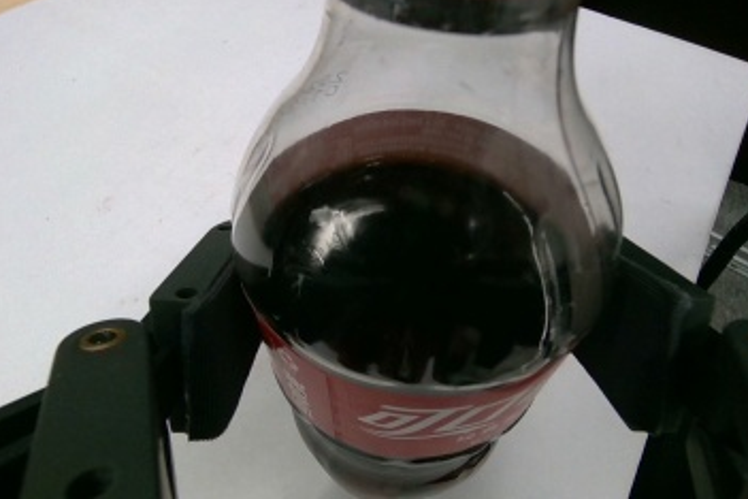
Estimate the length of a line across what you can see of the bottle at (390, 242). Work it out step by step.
Actual size ≈ 6.7 cm
Edge pixels: (235, 242), (616, 242)
Size in pixels = 616 − 235 = 381 px
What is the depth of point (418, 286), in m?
0.066
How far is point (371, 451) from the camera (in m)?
0.091
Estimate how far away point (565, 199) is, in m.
0.069
